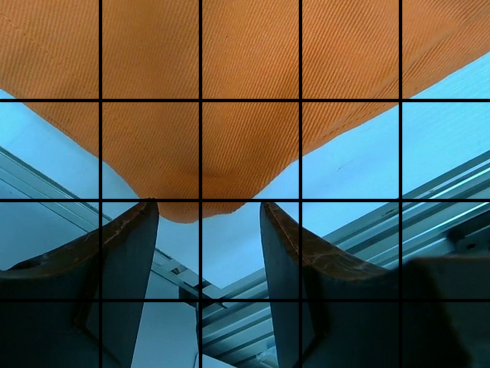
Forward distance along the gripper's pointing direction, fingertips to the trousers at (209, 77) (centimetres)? 3.9 cm.
